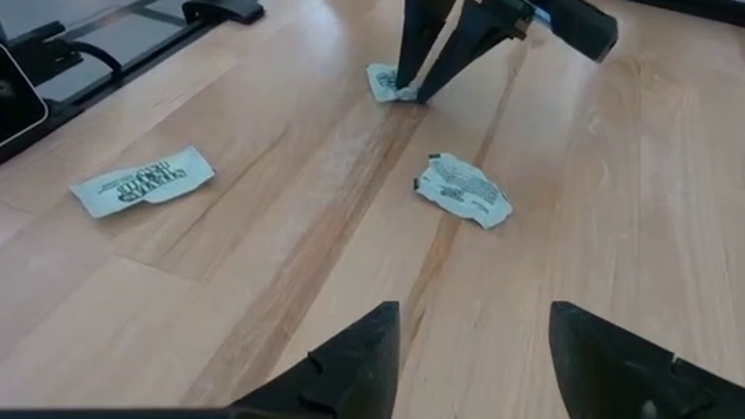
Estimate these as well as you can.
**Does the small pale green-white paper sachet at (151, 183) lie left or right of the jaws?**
left

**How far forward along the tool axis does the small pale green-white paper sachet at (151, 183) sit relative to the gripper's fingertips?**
around 5 in

